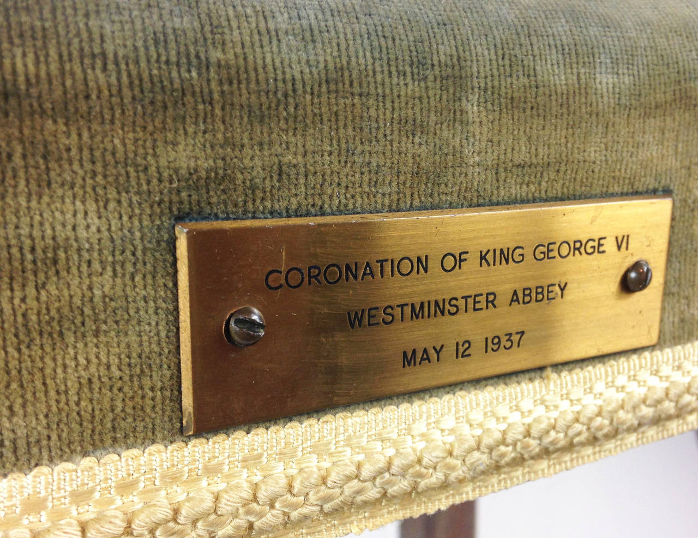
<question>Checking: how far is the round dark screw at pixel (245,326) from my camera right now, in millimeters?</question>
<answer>101</answer>
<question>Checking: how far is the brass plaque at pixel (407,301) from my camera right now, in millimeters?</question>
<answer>111</answer>
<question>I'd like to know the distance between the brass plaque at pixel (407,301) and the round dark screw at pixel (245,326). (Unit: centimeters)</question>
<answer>2.4</answer>
